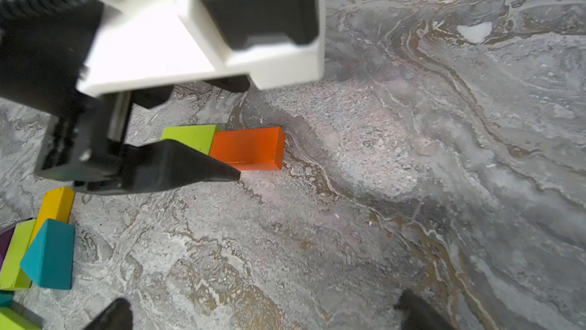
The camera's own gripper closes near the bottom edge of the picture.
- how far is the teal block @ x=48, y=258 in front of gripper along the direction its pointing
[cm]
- around 13.1 cm
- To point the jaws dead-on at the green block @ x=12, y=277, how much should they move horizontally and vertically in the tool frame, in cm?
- 24.4 cm left, then 14.7 cm down
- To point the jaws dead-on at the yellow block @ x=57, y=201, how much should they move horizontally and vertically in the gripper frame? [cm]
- 21.7 cm left, then 10.1 cm down
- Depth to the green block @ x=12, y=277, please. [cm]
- around 28.7 cm
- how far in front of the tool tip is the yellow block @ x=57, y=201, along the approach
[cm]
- around 18.7 cm
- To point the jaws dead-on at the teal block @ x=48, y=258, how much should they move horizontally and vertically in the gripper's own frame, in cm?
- 19.4 cm left, then 11.5 cm down
